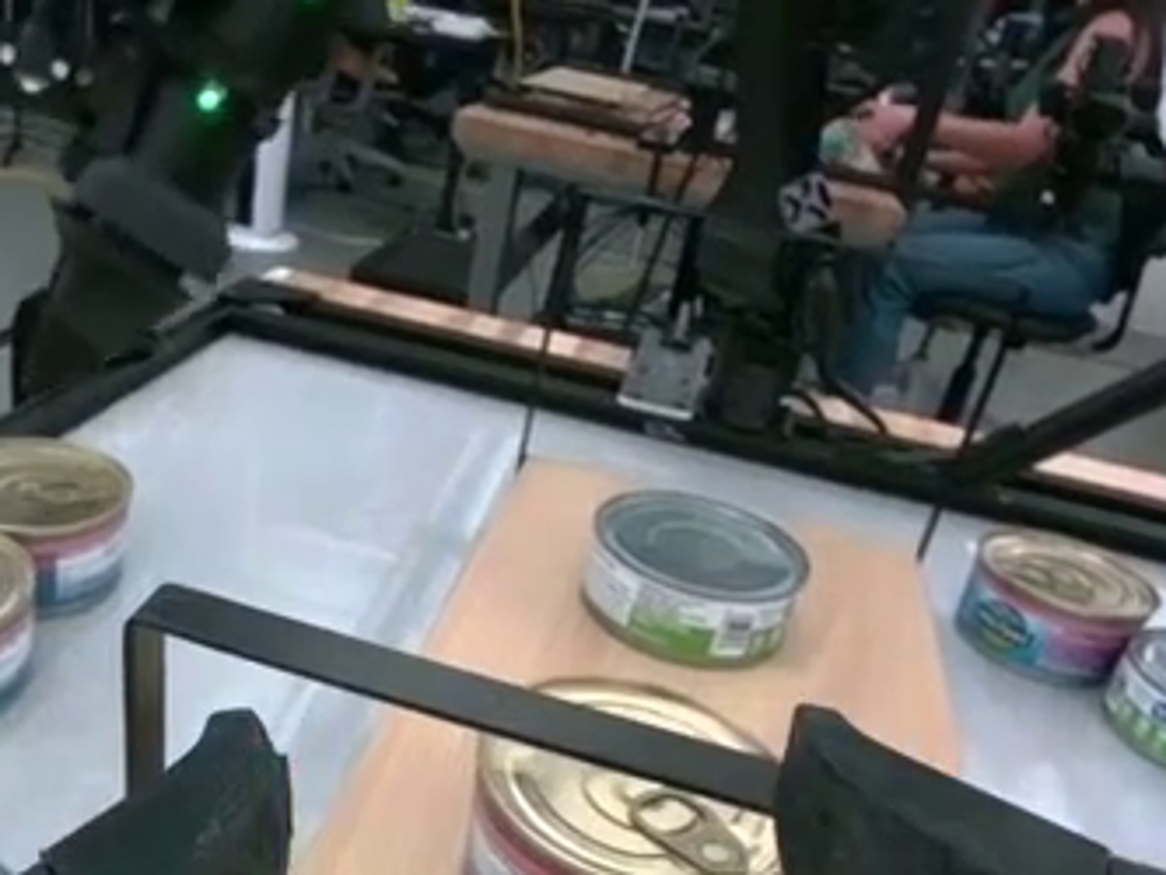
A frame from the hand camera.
the depth move for the gold tin at pixel <660, 845> to reach the silver-lidded tin at pixel <698, 572>, relative to the camera, is farther
The vertical direction in the picture that takes the silver-lidded tin at pixel <698, 572> to the gold tin at pixel <660, 845> is down.
